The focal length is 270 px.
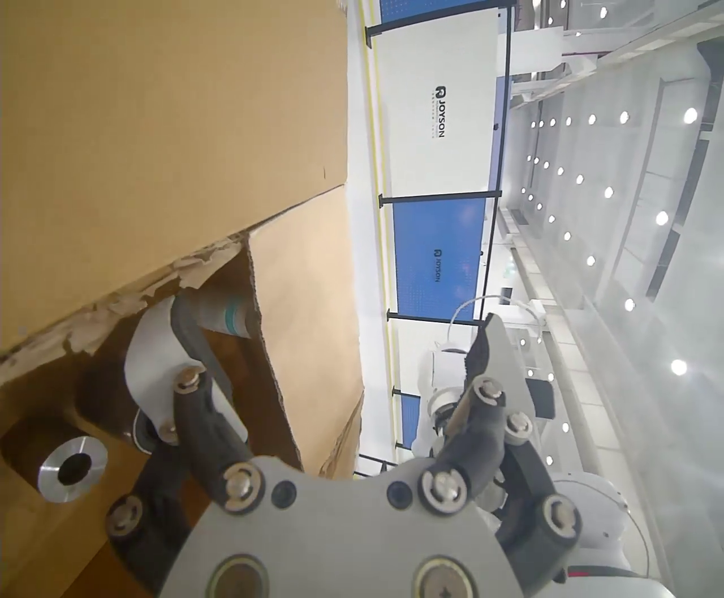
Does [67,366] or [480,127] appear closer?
[67,366]

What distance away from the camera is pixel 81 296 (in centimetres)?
6.1

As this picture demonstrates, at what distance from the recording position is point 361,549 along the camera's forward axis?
4.5 cm

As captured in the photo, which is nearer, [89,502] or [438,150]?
[89,502]

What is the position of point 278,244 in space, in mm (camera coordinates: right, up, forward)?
(-34, 29, 135)

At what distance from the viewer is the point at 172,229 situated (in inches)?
3.29

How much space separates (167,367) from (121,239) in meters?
0.039

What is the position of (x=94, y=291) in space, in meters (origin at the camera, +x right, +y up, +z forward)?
(-0.063, 0.003, 0.064)

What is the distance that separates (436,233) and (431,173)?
457mm

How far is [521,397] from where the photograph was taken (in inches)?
3.17

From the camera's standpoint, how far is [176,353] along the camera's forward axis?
0.084 meters

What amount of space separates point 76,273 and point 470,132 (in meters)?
2.328

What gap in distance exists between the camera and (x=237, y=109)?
0.099 metres

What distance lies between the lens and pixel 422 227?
2.202 m

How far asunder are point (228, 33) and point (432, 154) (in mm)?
2264

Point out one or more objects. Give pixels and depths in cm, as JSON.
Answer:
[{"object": "white tube", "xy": [223, 317], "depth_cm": 21.2}]

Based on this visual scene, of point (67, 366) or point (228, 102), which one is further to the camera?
point (67, 366)

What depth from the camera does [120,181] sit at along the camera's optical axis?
0.065 meters
